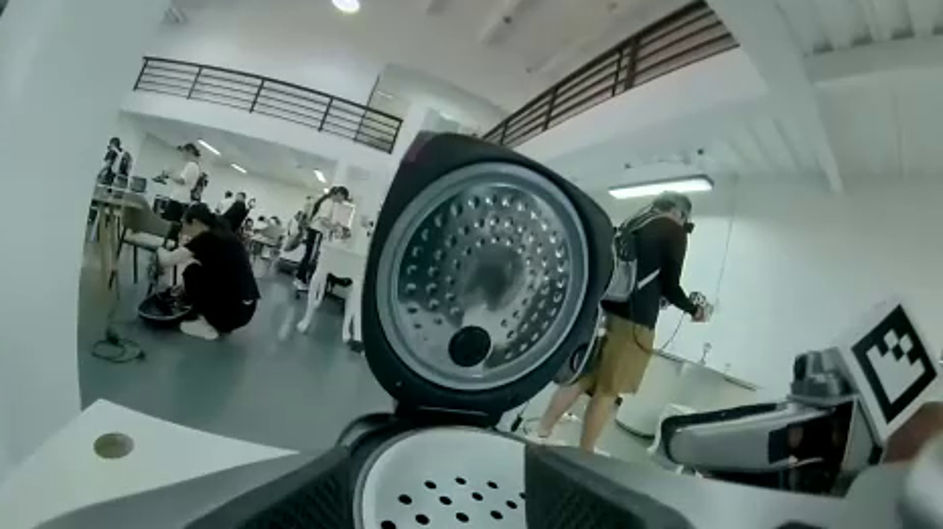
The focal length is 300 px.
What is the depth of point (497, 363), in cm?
32.9
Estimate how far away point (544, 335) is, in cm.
33.7
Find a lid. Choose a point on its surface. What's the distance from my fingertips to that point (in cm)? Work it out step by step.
Where the fingertips would meet: pixel (458, 444), depth ~ 11.0 cm
Lid: pixel (487, 256), depth ~ 28.8 cm
Forward = object depth - fingertip depth = 28.8 - 11.0 = 17.8 cm
Right of the fingertips ~ 4.0 cm
Down from the fingertips ~ -10.0 cm
Total distance = sqrt(forward**2 + right**2 + down**2) = sqrt(17.8**2 + 4.0**2 + (-10.0)**2) = 20.8 cm
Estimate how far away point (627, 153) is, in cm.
260.5
